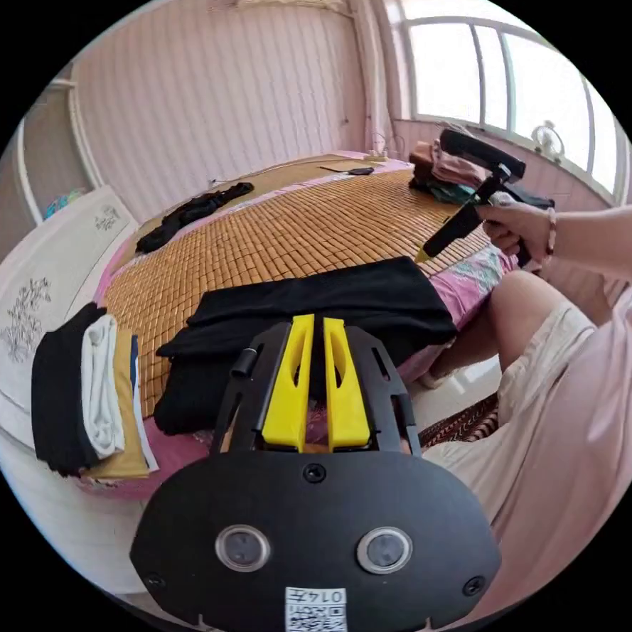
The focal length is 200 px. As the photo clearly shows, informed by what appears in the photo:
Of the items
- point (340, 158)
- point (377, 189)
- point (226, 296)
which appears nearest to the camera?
point (226, 296)

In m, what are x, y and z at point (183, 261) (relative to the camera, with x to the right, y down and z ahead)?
(-0.557, -0.227, 0.715)

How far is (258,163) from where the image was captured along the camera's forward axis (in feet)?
5.650

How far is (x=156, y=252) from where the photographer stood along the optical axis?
86.9cm

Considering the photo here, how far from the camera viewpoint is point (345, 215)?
73.3cm

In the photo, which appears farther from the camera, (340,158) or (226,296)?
(340,158)

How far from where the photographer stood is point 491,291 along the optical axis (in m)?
0.456

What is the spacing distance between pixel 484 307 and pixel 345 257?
451 mm

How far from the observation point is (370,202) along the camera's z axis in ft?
2.603

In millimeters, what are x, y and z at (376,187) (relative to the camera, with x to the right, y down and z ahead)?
(324, -700, 929)

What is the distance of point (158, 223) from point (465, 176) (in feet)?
6.989

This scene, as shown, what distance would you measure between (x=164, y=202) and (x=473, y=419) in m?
2.657

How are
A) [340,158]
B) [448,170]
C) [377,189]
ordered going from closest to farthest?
[448,170]
[377,189]
[340,158]

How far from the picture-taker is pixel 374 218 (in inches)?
27.25

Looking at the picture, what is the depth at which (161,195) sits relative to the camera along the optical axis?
1458 mm

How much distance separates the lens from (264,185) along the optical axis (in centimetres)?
124.9

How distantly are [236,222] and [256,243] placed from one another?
0.301 meters

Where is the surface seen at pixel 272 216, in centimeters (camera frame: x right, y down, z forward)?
(-19.9, -44.9, 83.3)

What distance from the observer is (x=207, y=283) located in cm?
57.6

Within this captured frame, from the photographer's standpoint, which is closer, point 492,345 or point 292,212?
point 492,345

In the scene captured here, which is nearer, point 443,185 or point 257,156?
point 443,185

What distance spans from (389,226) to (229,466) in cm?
75.4

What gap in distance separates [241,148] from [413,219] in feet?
6.402
